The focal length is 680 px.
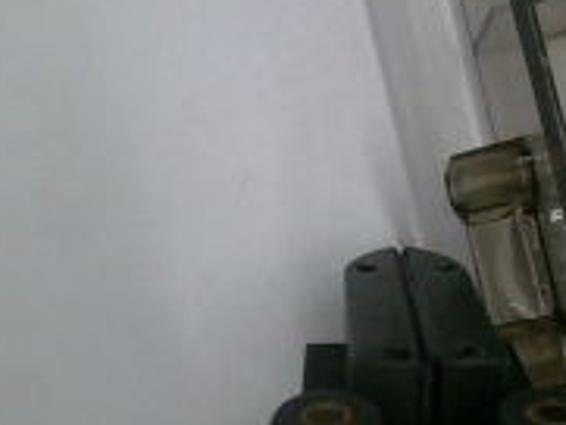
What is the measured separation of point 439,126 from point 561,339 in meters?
0.045

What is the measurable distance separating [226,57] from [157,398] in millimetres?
57

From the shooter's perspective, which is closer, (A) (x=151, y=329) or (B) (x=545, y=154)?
(B) (x=545, y=154)

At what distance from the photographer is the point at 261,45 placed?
0.116 m

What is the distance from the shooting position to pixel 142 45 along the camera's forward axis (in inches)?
4.61

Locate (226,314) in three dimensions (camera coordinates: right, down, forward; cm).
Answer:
(-0.9, 1.7, 11.2)

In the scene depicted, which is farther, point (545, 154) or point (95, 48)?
point (95, 48)

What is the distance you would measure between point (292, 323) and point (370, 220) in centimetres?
2.1

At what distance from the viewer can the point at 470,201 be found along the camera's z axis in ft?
0.304

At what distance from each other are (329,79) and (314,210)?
0.87 inches

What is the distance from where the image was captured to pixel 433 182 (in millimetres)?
111

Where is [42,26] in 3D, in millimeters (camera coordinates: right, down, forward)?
(-40, -31, 119)

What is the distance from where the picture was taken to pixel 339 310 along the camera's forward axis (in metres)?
0.111

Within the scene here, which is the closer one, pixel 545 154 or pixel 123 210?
pixel 545 154

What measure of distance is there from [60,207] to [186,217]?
21mm

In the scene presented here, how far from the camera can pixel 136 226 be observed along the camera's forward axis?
11.5 centimetres

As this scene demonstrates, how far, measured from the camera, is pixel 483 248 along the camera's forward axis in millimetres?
86

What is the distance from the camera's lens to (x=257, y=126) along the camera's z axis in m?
0.114

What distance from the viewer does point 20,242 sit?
11.6 cm

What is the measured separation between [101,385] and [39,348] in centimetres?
1.2

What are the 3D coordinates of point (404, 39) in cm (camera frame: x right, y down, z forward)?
(2.0, -2.9, 11.4)
